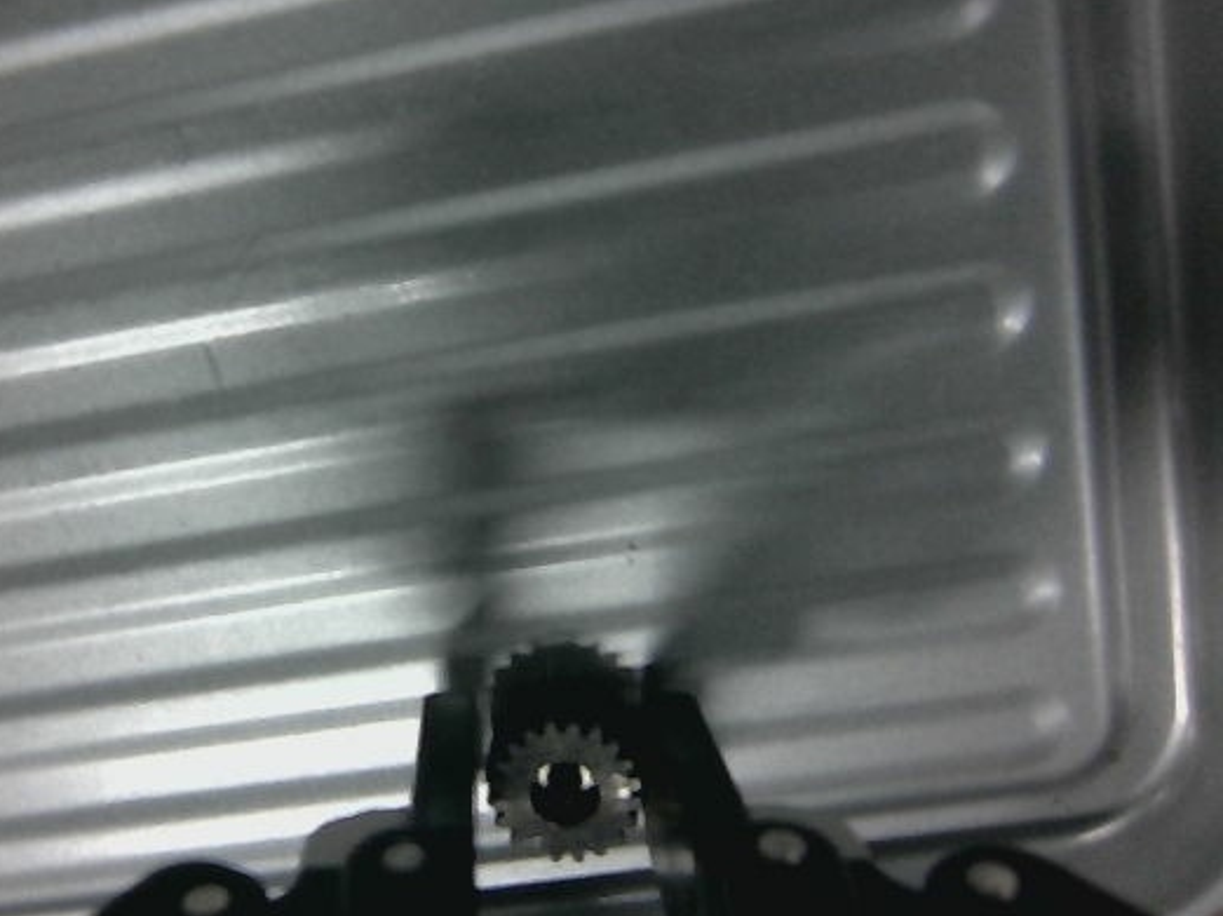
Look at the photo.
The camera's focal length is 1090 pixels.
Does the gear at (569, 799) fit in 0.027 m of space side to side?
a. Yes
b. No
a

